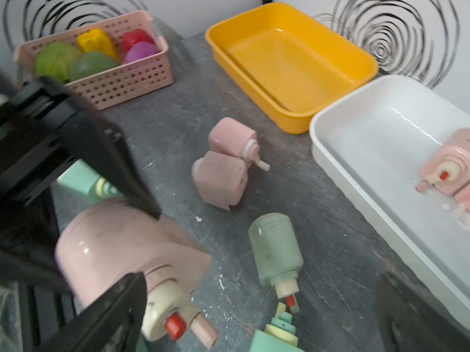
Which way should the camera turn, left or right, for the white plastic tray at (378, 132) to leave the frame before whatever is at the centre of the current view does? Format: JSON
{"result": "left"}
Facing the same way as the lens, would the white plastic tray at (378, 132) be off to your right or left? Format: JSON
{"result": "right"}
